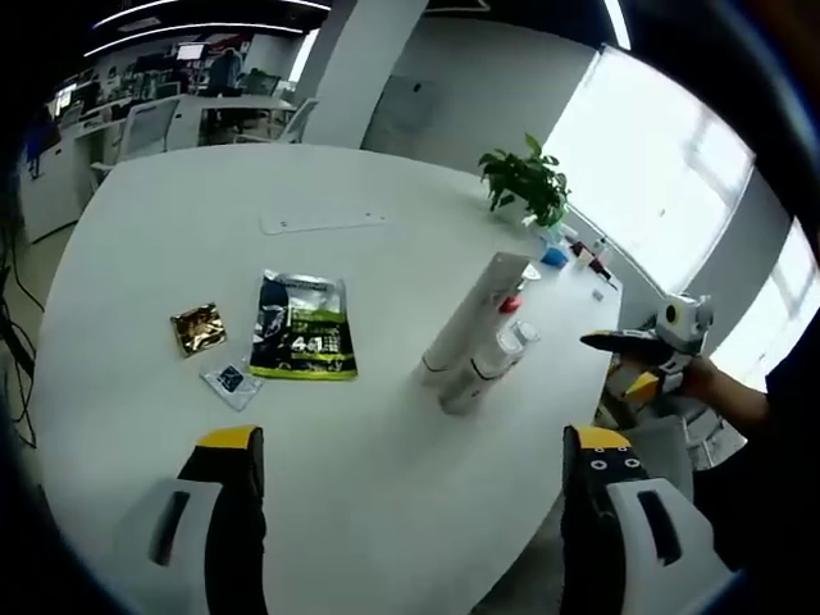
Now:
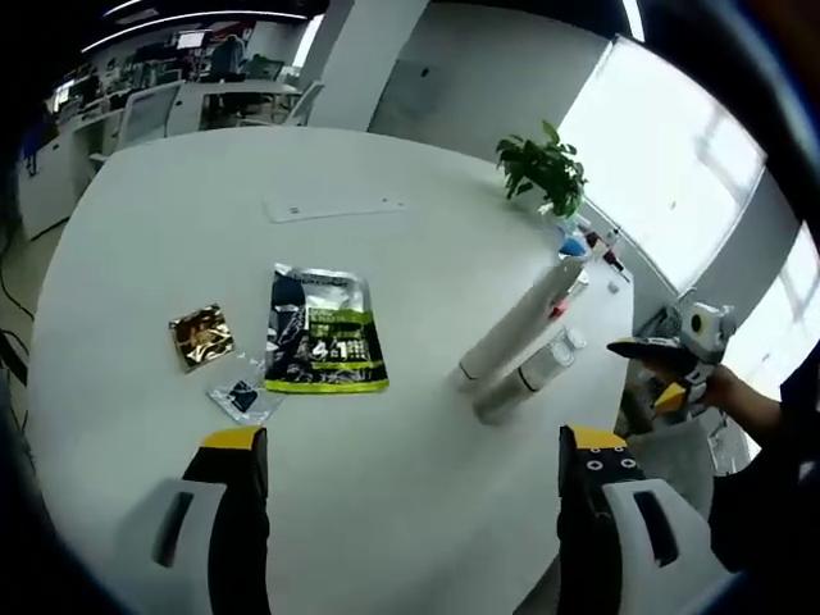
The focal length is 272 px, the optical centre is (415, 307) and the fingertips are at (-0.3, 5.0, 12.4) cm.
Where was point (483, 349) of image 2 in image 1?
[440, 342]
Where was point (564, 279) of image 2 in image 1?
[506, 274]
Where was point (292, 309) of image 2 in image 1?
[277, 308]
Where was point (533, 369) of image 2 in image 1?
[484, 359]
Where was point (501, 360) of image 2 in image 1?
[457, 352]
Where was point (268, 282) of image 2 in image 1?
[257, 285]
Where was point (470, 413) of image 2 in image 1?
[435, 403]
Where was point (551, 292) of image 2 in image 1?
[494, 287]
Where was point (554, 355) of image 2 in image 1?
[500, 345]
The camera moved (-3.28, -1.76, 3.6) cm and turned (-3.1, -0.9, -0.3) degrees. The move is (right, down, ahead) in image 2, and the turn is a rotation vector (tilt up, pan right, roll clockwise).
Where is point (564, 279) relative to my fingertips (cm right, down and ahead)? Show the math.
Match in image 1: (506, 274)
Lens distortion: too large to triangulate
Depth by eye ≈ 17.8 cm
Right of the camera ≈ 11.0 cm
Down from the camera ≈ -2.0 cm
From the fingertips = (right, down, depth) - fingertips = (11.0, -2.0, 17.8) - (-0.3, 5.0, 12.4) = (11.3, -7.0, 5.4) cm
If I closed now, would that point be between the fingertips? no
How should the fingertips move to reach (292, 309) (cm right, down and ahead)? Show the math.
Match in image 1: (277, 308)
Lens distortion: small
Corrected for the turn = (277, 308) rotated by (3.1, 0.9, 0.3) degrees = (282, 293)
Shift in y = 293 - 309 = -16 px
Pixels from centre = 293 - 307 = -14 px
Depth = (focal length × move down - pixels from centre × move ahead) / shift = (272 × (-1.76) - (-14) × 3.6) / (-16) = (-478.72 - (-50.4)) / (-16) = -428.32 / (-16) = 26.8 cm
Right of the camera ≈ -13.0 cm
Down from the camera ≈ 0.2 cm
From the fingertips = (right, down, depth) - fingertips = (-13.0, 0.2, 26.8) - (-0.3, 5.0, 12.4) = (-12.7, -4.8, 14.4) cm
If I closed now, would that point be between the fingertips? no
